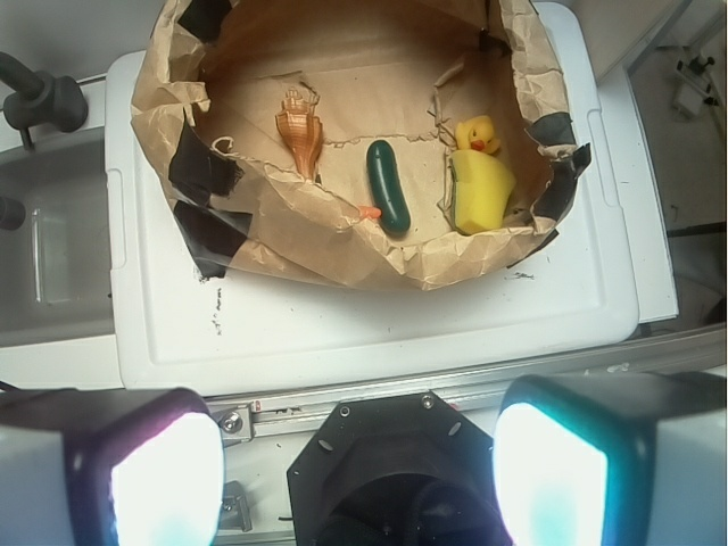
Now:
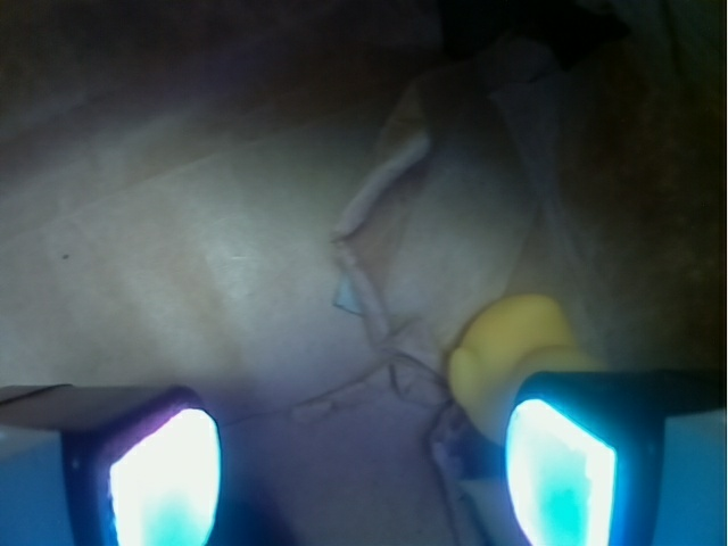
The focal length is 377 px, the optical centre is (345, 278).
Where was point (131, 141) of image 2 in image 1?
[384, 51]
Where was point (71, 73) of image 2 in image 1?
[374, 27]
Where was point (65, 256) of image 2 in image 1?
[356, 76]
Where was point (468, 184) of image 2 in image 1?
[477, 89]
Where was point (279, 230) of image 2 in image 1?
[418, 87]
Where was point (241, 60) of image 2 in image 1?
[422, 38]
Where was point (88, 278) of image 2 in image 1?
[361, 84]
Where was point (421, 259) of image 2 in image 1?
[457, 106]
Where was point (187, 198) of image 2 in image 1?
[395, 71]
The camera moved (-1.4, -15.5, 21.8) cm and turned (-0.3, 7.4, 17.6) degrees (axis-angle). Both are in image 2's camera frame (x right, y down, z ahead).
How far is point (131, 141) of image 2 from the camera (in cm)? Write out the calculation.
Match in image 1: (384, 51)
Lens distortion: too large to triangulate
Estimated depth ≈ 8.9 cm
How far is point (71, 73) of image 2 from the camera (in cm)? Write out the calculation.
Match in image 1: (374, 27)
Lens distortion: too large to triangulate
Estimated depth ≈ 8.3 cm
